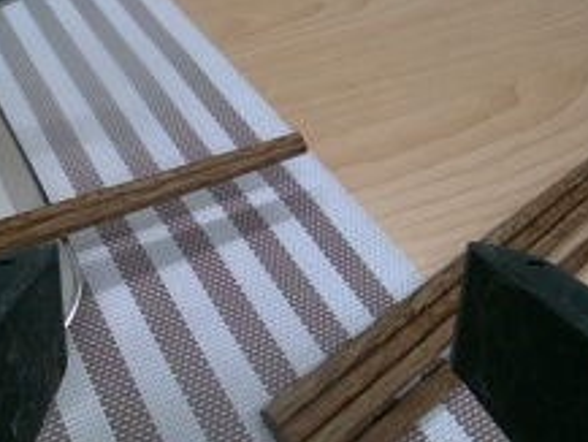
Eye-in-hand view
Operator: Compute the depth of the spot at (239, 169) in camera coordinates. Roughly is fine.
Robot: It's roughly 8 in from the lens.
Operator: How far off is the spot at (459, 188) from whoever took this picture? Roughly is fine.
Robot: The depth is 10 in.
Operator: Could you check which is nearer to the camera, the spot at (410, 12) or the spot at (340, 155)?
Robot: The spot at (340, 155) is the nearer one.
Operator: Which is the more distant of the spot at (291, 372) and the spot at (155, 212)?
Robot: I think the spot at (155, 212).
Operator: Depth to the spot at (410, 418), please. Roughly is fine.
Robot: Looks like 7 in.
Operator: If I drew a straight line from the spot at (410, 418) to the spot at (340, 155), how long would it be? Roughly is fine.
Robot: roughly 5 in
